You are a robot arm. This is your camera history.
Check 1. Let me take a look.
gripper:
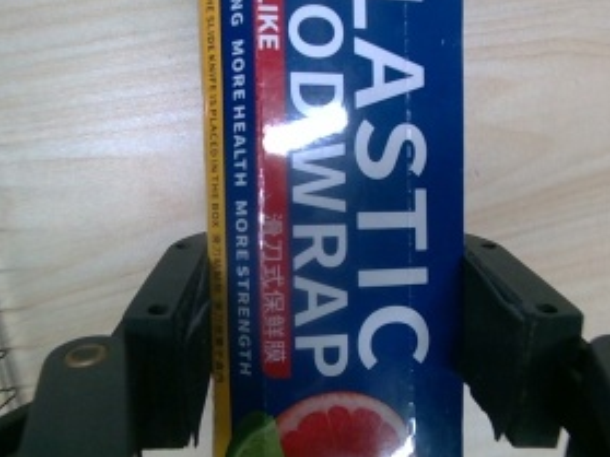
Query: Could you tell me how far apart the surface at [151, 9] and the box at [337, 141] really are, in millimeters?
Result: 89 mm.
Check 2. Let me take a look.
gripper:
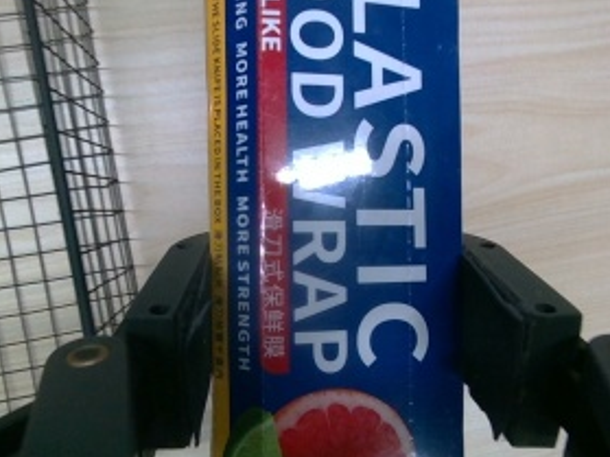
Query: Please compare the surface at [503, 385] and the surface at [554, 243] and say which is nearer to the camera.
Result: The surface at [503, 385].
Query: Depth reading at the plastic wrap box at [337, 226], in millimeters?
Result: 88 mm.
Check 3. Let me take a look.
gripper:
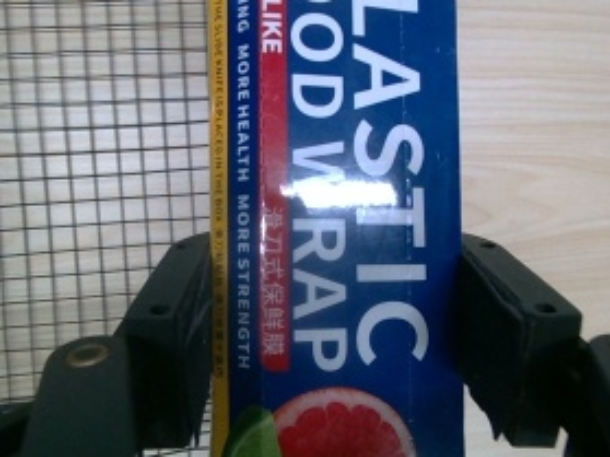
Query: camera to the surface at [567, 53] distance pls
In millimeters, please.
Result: 285 mm.
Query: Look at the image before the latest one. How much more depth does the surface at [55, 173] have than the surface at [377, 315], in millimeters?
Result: 45 mm.
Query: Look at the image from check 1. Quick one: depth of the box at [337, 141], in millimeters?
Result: 88 mm.
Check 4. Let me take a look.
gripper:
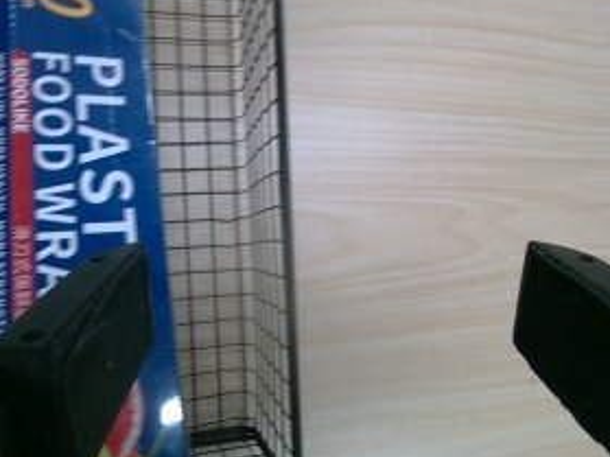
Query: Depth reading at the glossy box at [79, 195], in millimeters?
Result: 132 mm.
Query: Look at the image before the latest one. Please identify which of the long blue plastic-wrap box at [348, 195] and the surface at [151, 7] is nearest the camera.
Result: The long blue plastic-wrap box at [348, 195].
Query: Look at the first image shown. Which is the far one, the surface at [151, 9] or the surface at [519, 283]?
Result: The surface at [151, 9].
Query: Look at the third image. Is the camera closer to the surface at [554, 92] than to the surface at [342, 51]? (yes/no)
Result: No.
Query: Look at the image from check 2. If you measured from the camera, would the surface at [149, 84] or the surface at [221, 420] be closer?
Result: The surface at [221, 420].
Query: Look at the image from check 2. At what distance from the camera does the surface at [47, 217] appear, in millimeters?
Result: 209 mm.
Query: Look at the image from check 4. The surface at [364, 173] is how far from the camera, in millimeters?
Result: 266 mm.
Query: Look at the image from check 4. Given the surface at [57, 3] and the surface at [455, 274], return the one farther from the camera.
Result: The surface at [455, 274].
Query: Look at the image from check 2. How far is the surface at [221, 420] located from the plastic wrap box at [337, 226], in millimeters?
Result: 41 mm.
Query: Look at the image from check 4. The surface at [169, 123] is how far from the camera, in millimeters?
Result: 235 mm.
